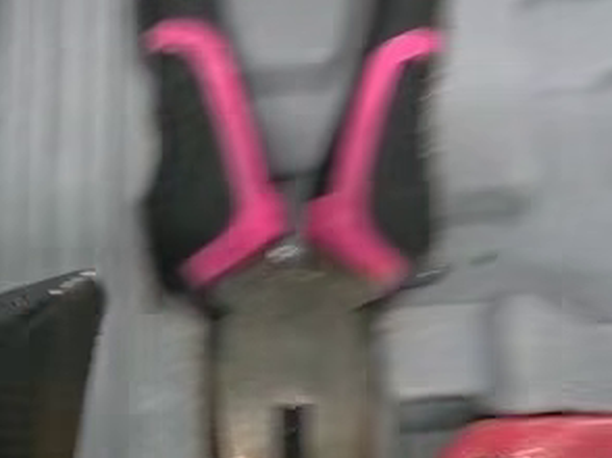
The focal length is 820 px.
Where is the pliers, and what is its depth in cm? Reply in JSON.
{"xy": [288, 288], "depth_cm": 13.3}
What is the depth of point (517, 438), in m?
0.125
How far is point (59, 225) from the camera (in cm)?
13.7
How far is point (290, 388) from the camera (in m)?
0.129
